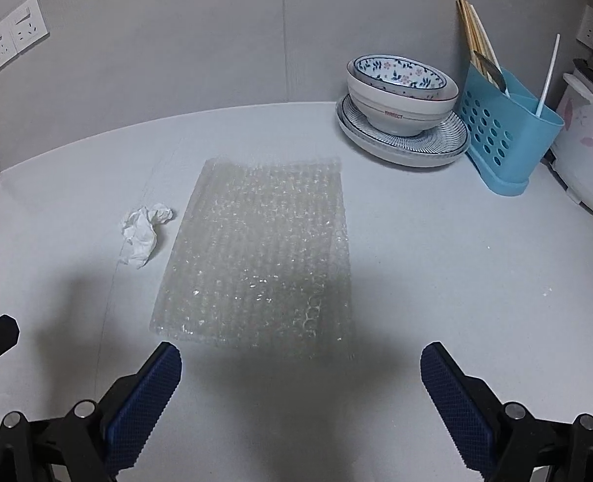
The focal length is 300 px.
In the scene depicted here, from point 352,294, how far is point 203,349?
0.143 meters

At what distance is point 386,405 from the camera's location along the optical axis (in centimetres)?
21.3

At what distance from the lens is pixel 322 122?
42.6 centimetres

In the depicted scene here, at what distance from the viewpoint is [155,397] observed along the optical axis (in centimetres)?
8.2

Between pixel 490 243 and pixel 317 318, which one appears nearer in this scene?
pixel 317 318

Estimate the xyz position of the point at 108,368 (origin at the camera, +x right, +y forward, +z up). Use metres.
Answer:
(-0.183, 0.232, -0.119)

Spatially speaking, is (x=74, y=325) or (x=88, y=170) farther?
(x=88, y=170)

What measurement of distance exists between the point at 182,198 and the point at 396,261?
0.255 metres

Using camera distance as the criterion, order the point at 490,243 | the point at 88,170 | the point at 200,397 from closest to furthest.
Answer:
the point at 200,397 < the point at 490,243 < the point at 88,170

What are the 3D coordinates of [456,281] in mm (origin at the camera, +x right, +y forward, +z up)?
(162, 274, -39)

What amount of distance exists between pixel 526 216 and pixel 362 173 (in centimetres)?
23.6

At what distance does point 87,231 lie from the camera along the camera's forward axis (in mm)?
329

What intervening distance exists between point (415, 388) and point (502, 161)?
0.984 ft

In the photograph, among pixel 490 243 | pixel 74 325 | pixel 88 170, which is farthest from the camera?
pixel 88 170

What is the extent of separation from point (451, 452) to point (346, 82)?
497 mm

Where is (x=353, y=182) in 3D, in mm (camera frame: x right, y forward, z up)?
(68, 352, 70)

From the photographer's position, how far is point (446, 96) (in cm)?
31.8

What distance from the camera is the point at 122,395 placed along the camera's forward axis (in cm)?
6.9

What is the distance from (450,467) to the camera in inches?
6.87

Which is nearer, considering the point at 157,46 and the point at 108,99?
the point at 157,46

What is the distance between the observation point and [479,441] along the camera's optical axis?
0.186ft

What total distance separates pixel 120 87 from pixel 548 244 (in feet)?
2.239

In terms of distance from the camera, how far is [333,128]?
41.5 cm
